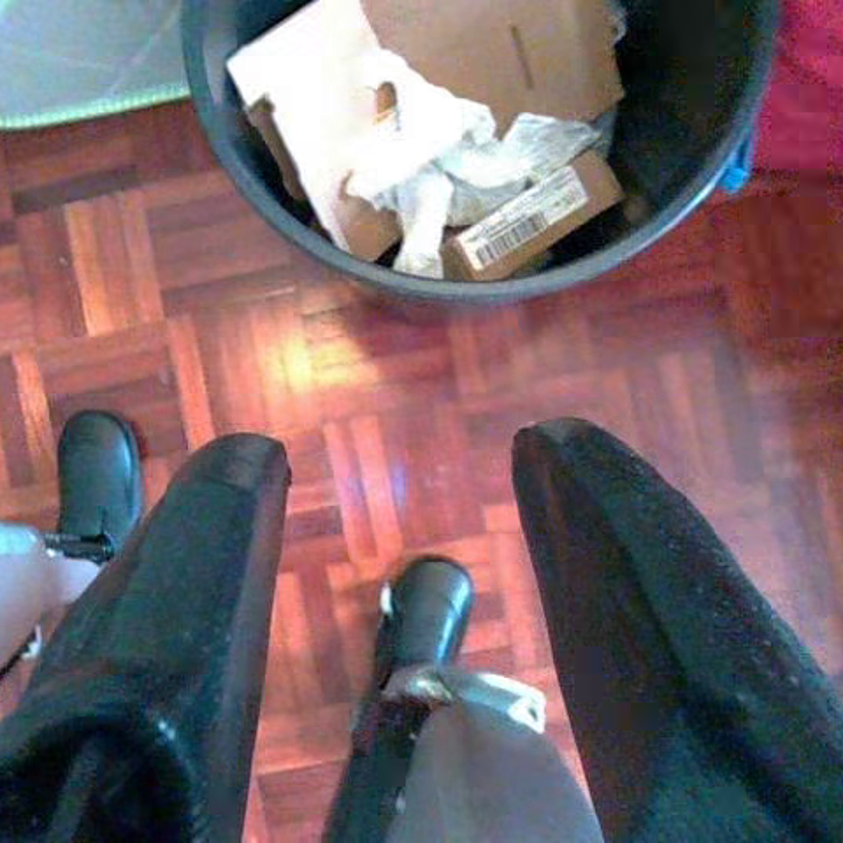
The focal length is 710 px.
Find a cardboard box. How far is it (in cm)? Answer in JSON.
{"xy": [501, 244], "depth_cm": 46.8}
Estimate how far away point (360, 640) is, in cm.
64.6
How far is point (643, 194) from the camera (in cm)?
42.9
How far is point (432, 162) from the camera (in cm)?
45.0
